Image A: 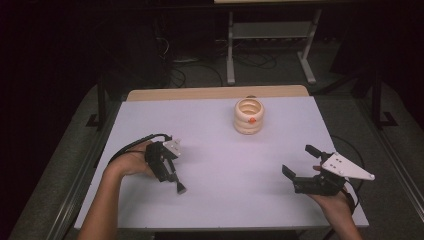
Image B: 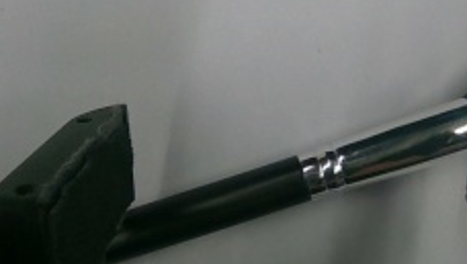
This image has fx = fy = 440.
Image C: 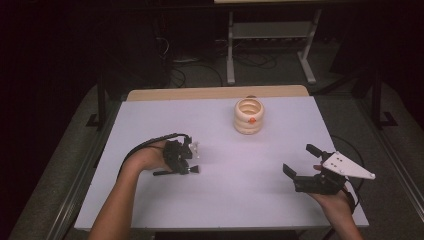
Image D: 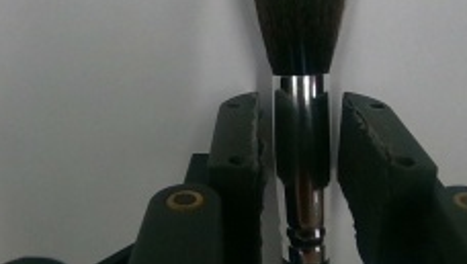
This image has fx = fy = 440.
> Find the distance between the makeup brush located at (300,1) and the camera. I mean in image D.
8.3 cm
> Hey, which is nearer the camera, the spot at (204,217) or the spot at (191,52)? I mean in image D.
the spot at (204,217)
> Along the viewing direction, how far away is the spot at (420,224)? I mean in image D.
7.0 cm
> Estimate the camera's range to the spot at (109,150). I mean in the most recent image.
11.9 cm
